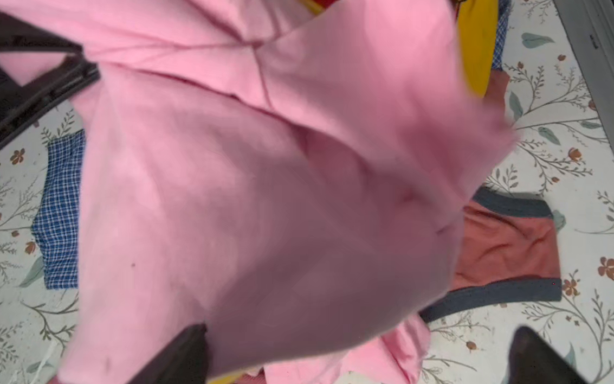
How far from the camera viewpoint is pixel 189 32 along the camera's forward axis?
0.376 ft

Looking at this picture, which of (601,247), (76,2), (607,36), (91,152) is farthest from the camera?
(607,36)

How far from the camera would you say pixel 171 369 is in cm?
8.7

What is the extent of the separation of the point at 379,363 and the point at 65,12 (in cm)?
26.9

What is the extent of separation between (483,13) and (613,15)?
24.7 centimetres

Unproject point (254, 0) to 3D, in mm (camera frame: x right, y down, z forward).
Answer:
(-17, -60, 119)

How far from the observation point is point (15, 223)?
16.61 inches

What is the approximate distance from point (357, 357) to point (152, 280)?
0.716ft

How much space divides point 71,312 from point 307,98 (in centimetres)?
36.1

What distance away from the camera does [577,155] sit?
0.302 meters

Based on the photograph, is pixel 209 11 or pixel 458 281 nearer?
pixel 209 11

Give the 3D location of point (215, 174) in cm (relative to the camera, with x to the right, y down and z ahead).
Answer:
(-2.6, -0.5, 11.4)

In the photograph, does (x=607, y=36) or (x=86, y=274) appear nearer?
(x=86, y=274)

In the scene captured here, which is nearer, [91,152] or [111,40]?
[111,40]

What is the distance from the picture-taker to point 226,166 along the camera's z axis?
0.374 feet

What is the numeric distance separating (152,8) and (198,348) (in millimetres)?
91

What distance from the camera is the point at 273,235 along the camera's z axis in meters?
0.115

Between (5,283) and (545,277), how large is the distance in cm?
49.3

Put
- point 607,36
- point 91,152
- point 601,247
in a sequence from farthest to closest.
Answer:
1. point 607,36
2. point 601,247
3. point 91,152

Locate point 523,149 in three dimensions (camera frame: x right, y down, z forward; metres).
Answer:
(0.202, -0.036, 0.315)

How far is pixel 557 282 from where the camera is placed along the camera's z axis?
283 mm

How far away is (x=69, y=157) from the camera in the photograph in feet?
1.387

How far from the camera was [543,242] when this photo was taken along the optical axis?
0.289 m
